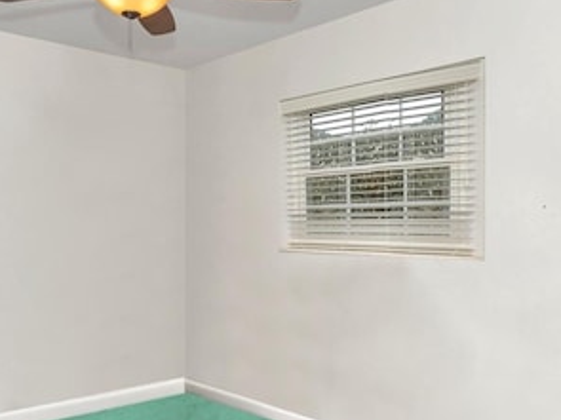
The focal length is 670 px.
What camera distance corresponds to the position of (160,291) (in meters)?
4.64

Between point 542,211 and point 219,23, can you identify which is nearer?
point 542,211

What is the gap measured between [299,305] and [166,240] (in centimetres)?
120

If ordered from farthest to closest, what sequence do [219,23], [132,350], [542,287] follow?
[132,350], [219,23], [542,287]

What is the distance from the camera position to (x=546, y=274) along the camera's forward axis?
293cm

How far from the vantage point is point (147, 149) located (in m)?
4.59

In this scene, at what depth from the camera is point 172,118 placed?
4.73m

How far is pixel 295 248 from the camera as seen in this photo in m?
4.07

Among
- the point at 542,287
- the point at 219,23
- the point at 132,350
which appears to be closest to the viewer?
the point at 542,287

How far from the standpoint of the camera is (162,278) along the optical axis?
183 inches

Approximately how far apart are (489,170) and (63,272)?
259 cm

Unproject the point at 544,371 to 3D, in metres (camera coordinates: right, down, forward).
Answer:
(1.11, 0.69, 2.92)

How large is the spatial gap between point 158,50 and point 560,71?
244 cm

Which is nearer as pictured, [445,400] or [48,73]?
[445,400]

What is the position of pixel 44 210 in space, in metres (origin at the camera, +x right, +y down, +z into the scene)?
(-1.47, 0.00, 4.03)

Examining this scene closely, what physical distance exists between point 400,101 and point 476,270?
990 mm

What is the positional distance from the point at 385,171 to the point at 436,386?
1.15 metres

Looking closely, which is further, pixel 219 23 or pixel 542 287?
pixel 219 23

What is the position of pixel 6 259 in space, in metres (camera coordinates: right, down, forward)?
(-1.64, 0.30, 3.85)

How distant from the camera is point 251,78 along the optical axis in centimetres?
431

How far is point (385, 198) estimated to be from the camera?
3.68 m

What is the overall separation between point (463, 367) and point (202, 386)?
2036 mm

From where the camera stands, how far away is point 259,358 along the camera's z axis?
422cm
